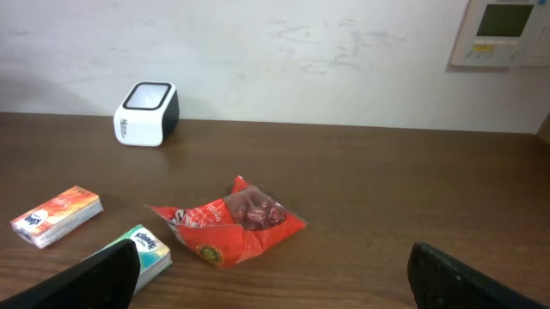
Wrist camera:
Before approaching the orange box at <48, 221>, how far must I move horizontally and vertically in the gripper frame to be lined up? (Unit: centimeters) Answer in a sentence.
The gripper should go 25 cm to the left and 13 cm down.
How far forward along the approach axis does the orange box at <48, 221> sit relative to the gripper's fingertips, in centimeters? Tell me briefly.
17 cm.
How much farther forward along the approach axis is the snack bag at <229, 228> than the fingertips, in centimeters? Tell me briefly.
About 15 cm along the axis.
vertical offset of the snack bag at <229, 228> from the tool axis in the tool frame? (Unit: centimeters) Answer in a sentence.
For the arm to point straight at the snack bag at <229, 228>, its up/down shift in gripper coordinates is 11 cm down.
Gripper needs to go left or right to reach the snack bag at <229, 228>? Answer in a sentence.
Pretty sure it's left.
